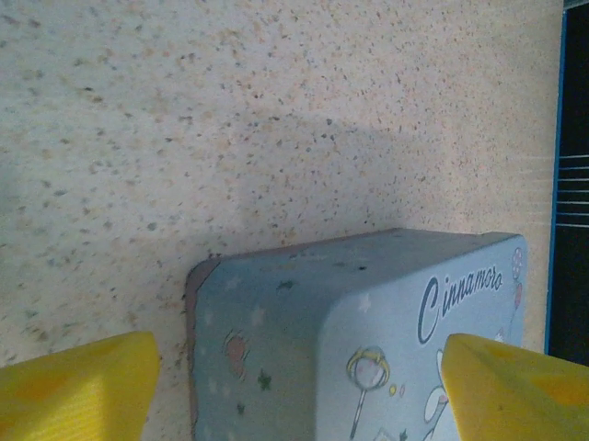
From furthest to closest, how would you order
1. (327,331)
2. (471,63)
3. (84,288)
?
(471,63) → (84,288) → (327,331)

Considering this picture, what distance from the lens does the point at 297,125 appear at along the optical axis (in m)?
0.181

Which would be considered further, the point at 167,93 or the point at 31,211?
the point at 167,93

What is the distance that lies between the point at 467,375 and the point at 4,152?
0.454 ft

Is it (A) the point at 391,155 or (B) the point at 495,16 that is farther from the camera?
(B) the point at 495,16

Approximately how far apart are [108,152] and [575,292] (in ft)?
2.346

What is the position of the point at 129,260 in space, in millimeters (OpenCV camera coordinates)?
(-60, 15, 129)

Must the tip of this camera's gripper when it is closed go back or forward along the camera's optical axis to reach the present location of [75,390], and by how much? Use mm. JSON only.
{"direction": "back", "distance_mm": 30}

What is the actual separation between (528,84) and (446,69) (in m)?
0.224

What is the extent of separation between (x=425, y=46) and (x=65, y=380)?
11.27 inches

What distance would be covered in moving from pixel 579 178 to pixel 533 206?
0.583ft

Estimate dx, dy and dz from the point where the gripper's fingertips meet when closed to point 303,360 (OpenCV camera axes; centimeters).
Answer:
(0.1, 0.3, 0.0)

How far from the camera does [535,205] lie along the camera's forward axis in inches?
18.76

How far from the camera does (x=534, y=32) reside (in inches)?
17.09

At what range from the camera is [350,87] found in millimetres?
206

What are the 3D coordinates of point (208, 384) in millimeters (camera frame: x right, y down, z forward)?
(-32, 62, 133)

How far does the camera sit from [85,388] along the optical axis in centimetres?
6.4

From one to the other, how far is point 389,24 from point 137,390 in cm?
24.2

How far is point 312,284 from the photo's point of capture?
0.353 ft

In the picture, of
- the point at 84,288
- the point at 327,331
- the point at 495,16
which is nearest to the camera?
the point at 327,331

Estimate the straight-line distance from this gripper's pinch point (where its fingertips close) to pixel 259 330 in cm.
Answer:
1.9

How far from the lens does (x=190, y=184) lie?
0.144 metres

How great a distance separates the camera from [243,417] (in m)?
0.116

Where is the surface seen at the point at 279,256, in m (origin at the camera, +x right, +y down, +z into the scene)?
(-0.006, 0.015, 0.148)

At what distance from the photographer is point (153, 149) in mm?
133

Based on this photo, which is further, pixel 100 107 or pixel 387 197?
pixel 387 197

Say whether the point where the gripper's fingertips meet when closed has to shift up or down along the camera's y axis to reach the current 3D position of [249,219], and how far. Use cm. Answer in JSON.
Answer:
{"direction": "up", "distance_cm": 3.5}
